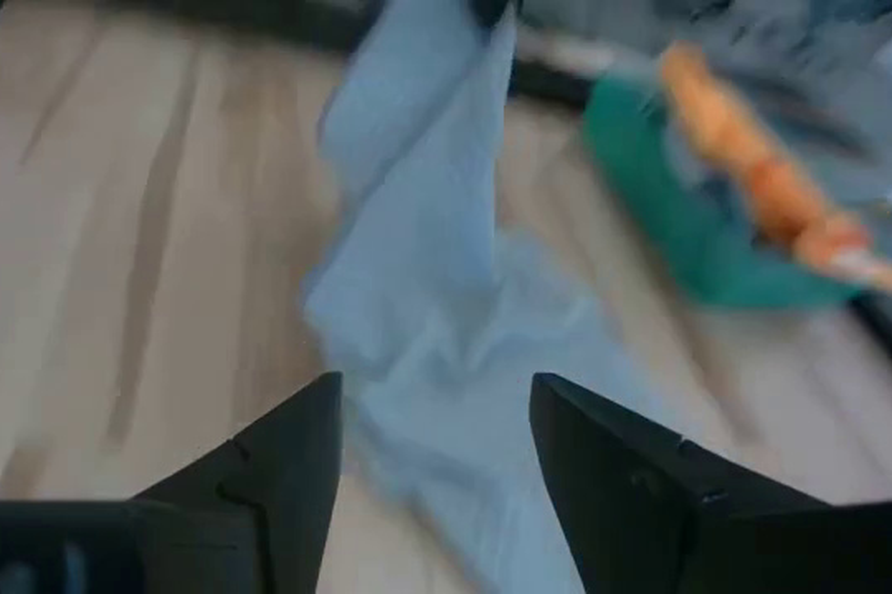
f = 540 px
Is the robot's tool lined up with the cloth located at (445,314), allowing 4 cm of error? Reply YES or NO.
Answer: NO.
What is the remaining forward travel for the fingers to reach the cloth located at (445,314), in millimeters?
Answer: 182
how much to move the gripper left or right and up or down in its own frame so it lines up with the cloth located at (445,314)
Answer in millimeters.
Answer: right: 20, down: 58
